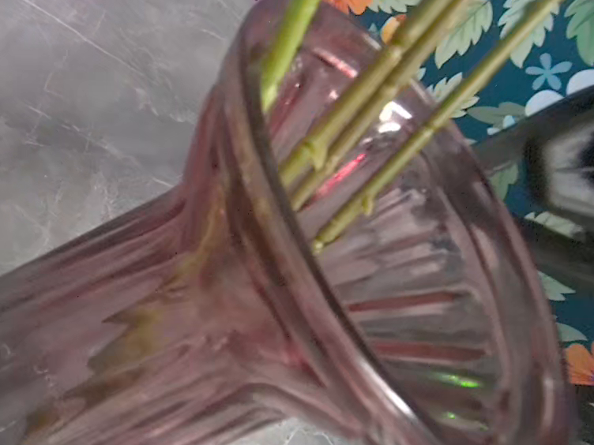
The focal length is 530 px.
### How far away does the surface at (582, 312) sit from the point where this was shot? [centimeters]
Roughly 74.5 cm.

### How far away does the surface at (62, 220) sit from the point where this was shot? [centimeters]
Its depth is about 30.9 cm.

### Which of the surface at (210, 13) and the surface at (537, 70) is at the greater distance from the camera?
The more distant is the surface at (537, 70).

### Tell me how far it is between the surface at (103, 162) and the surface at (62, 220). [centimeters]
About 6.7 cm.

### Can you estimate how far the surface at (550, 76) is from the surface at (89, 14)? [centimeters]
Roughly 48.9 cm.

